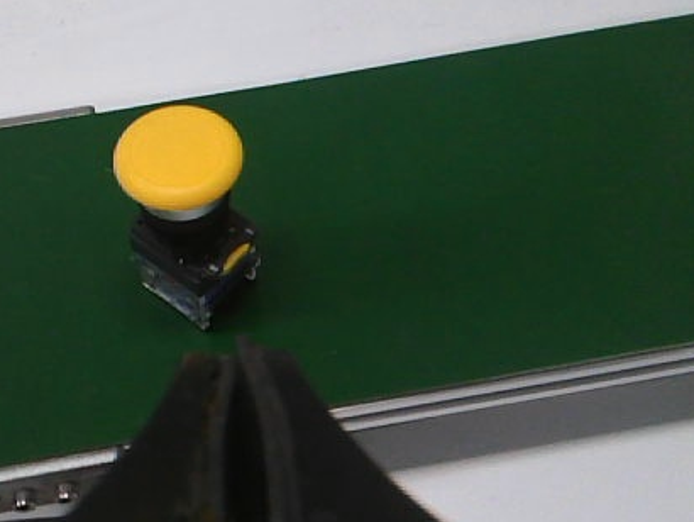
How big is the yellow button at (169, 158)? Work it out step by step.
True size ~ 3.7 cm
Edges: (114, 158), (242, 158)
Size in pixels = 242 - 114 = 128 px
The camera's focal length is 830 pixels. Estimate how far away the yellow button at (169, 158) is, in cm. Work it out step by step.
Distance from the camera = focal length * true size / size in pixels = 830 * 3.7 / 128 = 24.0 cm
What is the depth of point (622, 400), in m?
0.315
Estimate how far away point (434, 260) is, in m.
0.304
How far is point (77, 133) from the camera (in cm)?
35.0
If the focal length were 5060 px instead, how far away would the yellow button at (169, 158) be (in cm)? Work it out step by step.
Distance from the camera = focal length * true size / size in pixels = 5060 * 3.7 / 128 = 146.3 cm
